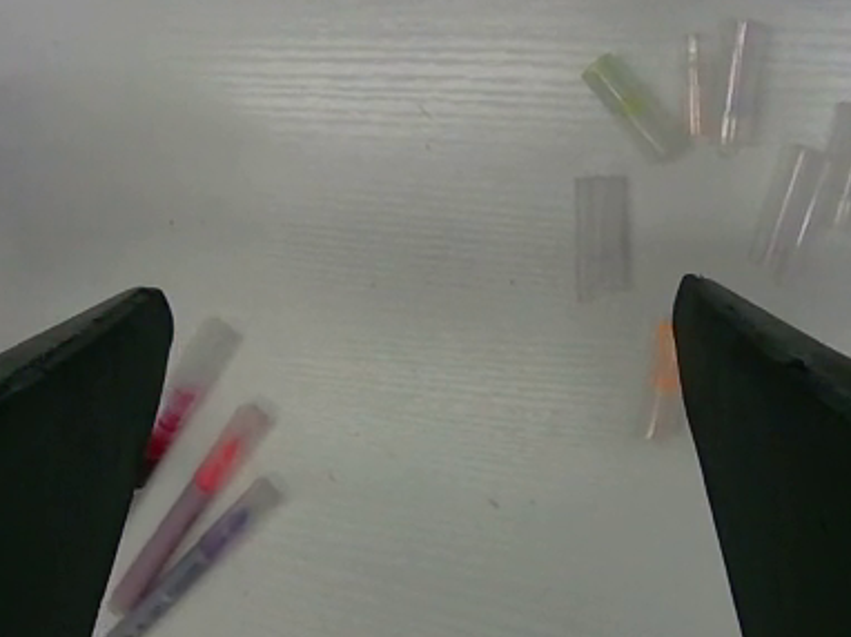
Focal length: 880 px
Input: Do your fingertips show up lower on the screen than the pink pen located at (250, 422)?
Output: No.
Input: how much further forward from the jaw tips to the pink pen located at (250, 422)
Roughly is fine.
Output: 7 centimetres.
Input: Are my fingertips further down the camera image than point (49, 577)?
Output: No.
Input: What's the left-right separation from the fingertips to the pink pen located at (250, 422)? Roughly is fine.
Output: Left by 7 centimetres.
